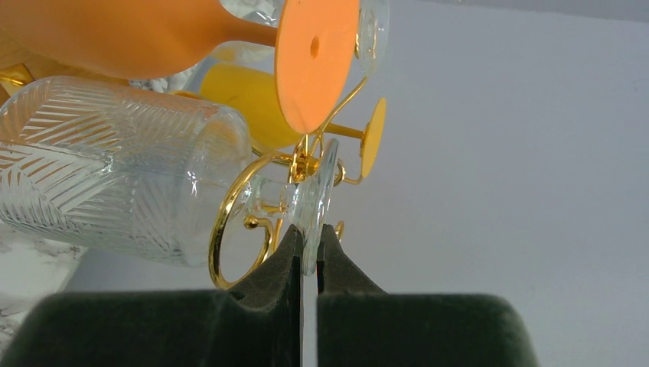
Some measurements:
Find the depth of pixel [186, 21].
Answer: Close to 15.7 centimeters.
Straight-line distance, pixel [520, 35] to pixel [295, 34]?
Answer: They're about 53.0 centimeters apart.
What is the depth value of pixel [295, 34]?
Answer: Estimated at 12.0 centimeters.
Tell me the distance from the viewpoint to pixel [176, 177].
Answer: Depth: 11.4 centimeters.
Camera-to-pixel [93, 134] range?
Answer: 11.3 centimeters.
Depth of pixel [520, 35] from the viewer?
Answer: It's 51.0 centimeters away.
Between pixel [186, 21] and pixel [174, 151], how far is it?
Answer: Roughly 8.0 centimeters in a straight line.
